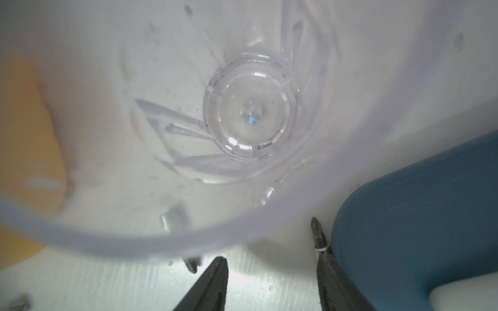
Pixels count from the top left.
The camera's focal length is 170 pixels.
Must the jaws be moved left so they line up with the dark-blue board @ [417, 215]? no
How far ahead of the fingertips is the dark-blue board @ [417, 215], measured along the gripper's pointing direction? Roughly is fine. About 2 centimeters.
